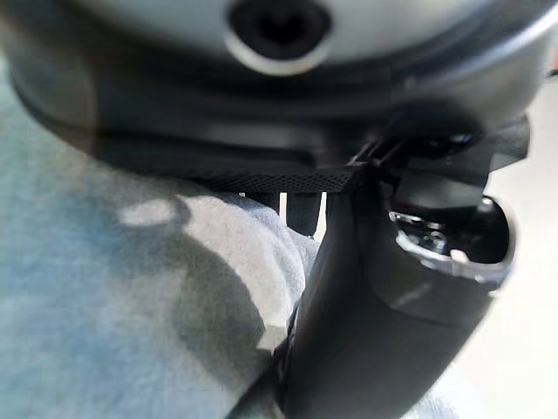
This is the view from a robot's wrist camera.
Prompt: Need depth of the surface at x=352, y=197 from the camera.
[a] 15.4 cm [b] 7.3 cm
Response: b

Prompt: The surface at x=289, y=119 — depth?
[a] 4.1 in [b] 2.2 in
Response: b

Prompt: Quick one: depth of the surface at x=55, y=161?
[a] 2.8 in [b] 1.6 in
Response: a

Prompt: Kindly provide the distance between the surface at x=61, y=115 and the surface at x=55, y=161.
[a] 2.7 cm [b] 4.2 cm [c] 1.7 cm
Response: c

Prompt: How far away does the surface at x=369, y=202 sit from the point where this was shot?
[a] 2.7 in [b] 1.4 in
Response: a

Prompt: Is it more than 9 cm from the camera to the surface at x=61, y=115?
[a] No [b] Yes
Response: a

